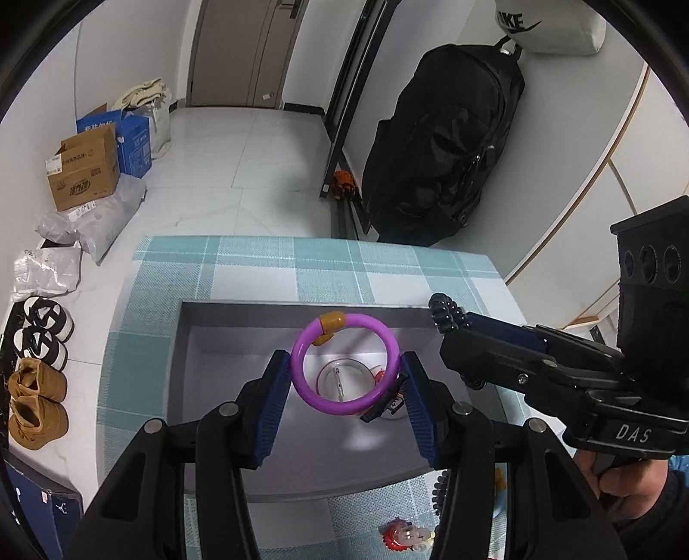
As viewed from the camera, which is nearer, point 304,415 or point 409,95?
point 304,415

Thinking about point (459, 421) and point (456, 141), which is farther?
point (456, 141)

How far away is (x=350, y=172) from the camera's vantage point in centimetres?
114.0

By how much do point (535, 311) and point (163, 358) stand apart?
787 millimetres

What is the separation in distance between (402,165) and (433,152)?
73 mm

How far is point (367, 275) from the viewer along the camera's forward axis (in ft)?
0.857

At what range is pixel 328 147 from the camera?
149.4 centimetres

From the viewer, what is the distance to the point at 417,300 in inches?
10.19

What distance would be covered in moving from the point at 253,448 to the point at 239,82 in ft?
8.060

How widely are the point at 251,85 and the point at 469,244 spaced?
220.8cm

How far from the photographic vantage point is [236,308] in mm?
133

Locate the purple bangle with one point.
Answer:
(344, 364)

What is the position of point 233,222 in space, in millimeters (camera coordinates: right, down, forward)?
(-392, -253, 862)

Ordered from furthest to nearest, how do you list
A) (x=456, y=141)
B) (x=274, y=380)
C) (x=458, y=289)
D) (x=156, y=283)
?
(x=456, y=141), (x=458, y=289), (x=156, y=283), (x=274, y=380)

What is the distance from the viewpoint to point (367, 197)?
22.63 inches

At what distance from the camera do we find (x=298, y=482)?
0.428ft

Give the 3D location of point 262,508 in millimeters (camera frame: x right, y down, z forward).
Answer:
(-48, 128, 114)

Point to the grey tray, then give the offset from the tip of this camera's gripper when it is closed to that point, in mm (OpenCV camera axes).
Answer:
(215, 387), offset (-84, 27, 22)

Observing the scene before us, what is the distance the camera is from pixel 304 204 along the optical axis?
40.60 inches
